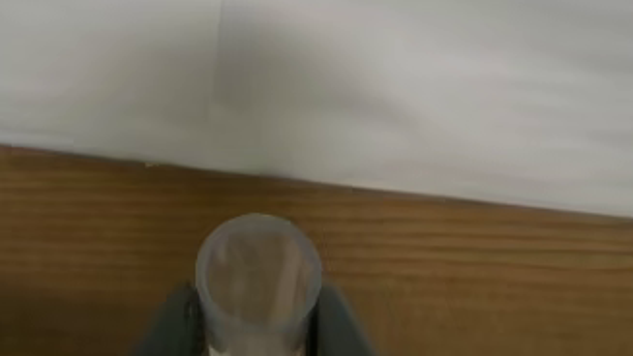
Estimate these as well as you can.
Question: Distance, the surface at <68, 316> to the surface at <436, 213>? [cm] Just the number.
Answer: 21.9

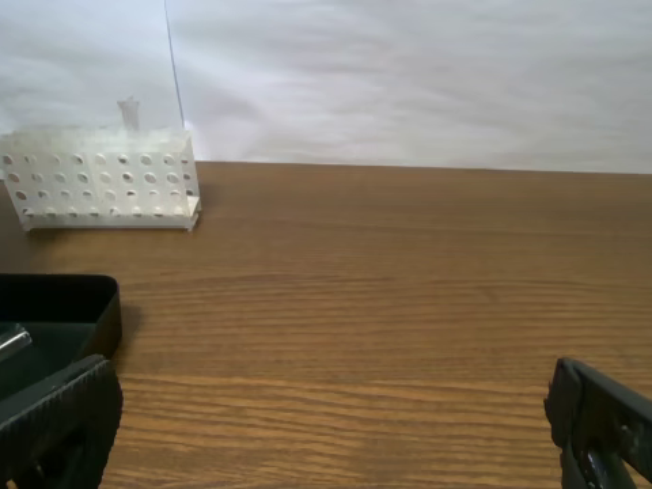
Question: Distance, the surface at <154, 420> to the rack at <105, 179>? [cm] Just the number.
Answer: 26.6

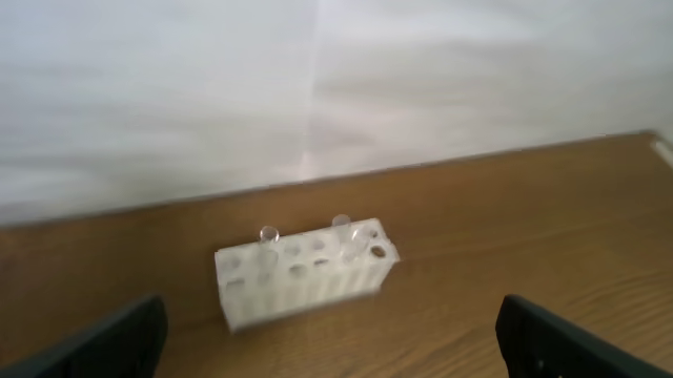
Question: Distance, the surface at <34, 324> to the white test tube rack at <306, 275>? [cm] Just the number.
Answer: 29.2

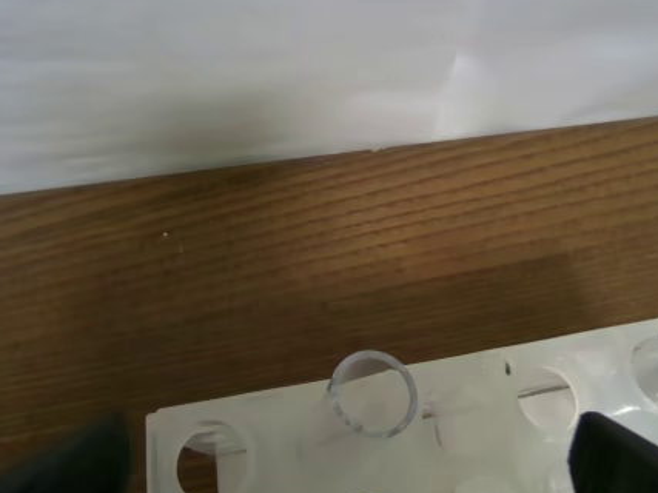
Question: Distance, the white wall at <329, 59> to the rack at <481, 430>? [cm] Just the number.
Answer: 16.6

